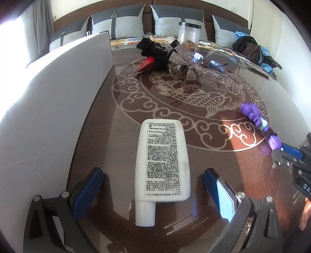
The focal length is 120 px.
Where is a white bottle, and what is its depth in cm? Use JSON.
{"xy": [162, 162], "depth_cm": 10.2}
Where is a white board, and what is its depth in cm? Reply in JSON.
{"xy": [58, 97], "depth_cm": 8.7}
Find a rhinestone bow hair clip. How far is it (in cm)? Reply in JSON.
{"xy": [184, 58], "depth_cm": 16.8}
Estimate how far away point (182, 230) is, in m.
0.08
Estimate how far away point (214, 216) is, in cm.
8.4
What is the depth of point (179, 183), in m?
0.09
